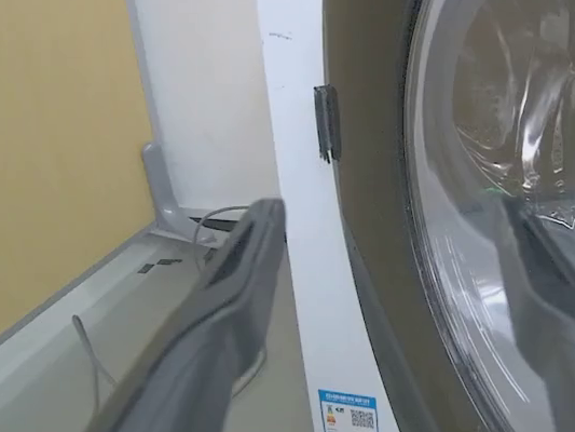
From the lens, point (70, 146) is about 0.998 m away.
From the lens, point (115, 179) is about 1.101 m away.
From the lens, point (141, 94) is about 1.132 m away.
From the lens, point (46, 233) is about 0.981 m away.
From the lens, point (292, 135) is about 0.470 m away.
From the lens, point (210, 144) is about 1.176 m away.
